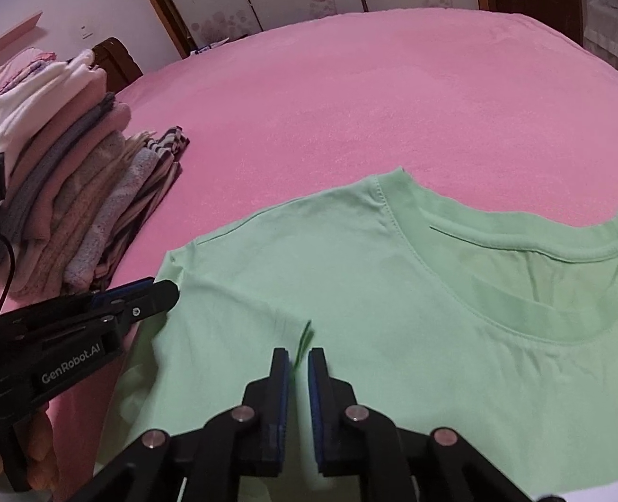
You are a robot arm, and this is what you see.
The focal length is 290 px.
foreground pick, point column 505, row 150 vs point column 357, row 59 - Point column 505, row 150.
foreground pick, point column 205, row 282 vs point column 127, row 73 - Point column 205, row 282.
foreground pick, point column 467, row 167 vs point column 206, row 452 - Point column 206, row 452.
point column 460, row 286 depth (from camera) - 0.13m.
